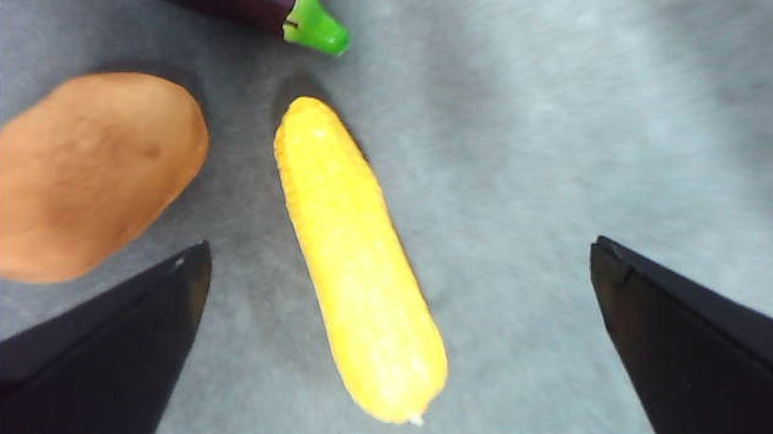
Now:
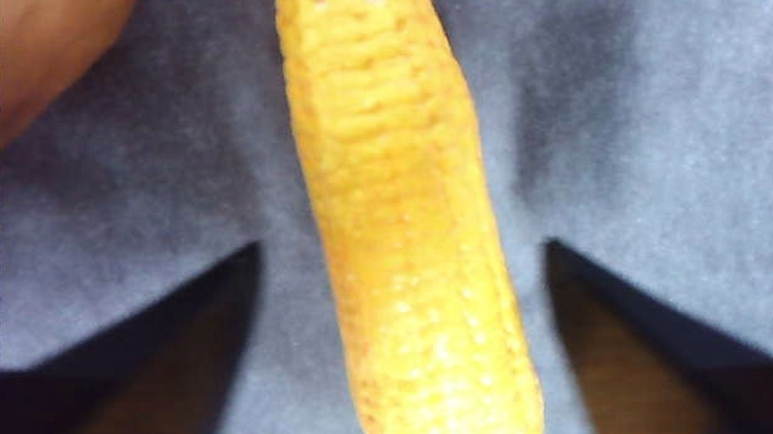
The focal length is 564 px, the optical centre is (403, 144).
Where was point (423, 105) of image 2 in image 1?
[350, 179]
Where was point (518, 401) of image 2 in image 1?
[422, 331]
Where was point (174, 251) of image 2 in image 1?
[225, 294]
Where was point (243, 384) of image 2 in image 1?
[270, 378]
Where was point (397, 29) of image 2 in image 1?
[333, 146]
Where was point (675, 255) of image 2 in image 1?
[522, 264]
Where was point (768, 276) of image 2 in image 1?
[585, 272]
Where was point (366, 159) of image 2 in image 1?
[324, 208]
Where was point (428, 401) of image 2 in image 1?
[370, 328]
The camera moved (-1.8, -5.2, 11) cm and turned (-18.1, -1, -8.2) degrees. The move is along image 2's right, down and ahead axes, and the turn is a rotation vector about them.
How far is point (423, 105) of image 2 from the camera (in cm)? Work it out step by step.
Same point in image 1: (350, 179)
Lens distortion: small
Without the rotation = (350, 179) rotated by (18.1, 1, 8.2) degrees = (367, -9)
Shift in y = -9 - 105 = -114 px
Pixels from centre = -9 - 144 = -153 px
Depth = (focal length * move down - pixels from centre * move ahead) / shift = (564 * (-5.2) - (-153) * 11) / (-114) = (-2932.8 - (-1683)) / (-114) = -1249.8 / (-114) = 11.0 cm
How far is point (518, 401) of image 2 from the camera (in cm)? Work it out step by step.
Same point in image 1: (422, 331)
Lens distortion: small
Without the rotation = (422, 331) rotated by (18.1, 1, 8.2) degrees = (418, 148)
Shift in y = 148 - 401 = -253 px
Pixels from centre = 148 - 144 = 4 px
Depth = (focal length * move down - pixels from centre * move ahead) / shift = (564 * (-5.2) - 4 * 11) / (-253) = (-2932.8 - 44) / (-253) = -2976.8 / (-253) = 11.8 cm
